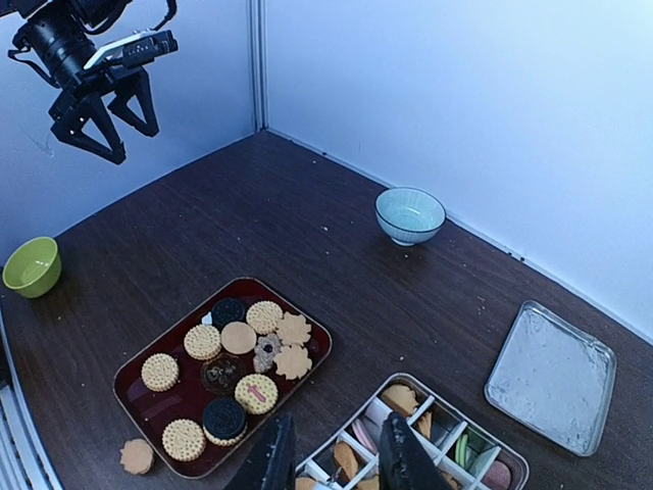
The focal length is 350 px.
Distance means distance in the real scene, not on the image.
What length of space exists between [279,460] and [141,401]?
1.178ft

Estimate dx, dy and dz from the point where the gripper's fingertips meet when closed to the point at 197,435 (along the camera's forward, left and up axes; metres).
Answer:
(0.212, 0.142, -0.146)

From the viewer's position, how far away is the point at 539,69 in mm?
399

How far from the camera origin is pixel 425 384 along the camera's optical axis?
378 millimetres

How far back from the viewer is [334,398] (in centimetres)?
36.3

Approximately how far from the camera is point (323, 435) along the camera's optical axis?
0.331 meters

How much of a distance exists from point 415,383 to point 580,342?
0.300 metres

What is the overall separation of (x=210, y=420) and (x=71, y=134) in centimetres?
32.6

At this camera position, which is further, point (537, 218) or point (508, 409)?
point (537, 218)

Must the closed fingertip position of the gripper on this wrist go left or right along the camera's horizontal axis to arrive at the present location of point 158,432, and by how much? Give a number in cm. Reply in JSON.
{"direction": "left", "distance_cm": 19.2}

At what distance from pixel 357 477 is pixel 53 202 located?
2.304ft

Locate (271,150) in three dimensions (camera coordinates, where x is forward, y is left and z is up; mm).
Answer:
(754, 135, 207)

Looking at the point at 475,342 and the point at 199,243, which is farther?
the point at 199,243

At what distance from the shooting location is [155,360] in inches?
14.23

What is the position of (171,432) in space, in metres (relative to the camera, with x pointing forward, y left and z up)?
(0.302, 0.169, -0.200)

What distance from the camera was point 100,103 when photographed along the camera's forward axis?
0.261 meters

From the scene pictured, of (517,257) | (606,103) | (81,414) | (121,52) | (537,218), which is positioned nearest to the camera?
(121,52)

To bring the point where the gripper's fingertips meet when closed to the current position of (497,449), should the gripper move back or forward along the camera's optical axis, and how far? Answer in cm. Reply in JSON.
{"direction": "forward", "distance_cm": 17.7}

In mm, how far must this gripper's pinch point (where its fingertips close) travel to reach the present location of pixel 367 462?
234

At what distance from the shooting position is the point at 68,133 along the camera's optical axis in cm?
26.7

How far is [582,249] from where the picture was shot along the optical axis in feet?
1.566

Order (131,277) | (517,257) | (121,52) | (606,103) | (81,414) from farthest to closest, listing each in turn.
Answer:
(517,257) → (131,277) → (606,103) → (81,414) → (121,52)

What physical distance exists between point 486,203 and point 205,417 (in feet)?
1.782

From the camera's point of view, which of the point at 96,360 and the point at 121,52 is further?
the point at 96,360

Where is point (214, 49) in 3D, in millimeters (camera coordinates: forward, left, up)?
(656, 260, 428)

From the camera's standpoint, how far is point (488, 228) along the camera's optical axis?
59.4 cm

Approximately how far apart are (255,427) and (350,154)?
57.6 cm
